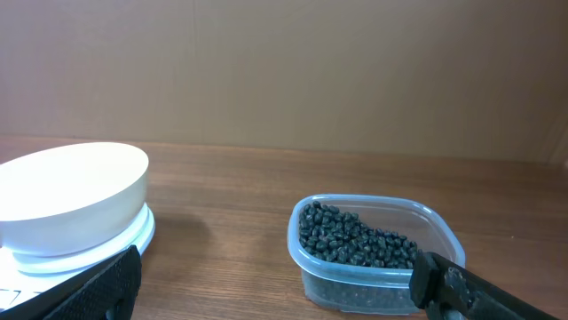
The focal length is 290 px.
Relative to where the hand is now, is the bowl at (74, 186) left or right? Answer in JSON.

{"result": "left"}

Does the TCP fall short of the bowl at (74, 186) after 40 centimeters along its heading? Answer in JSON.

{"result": false}

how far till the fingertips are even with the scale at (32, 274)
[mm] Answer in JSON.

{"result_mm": 135}

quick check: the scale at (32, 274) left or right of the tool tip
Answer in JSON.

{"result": "left"}

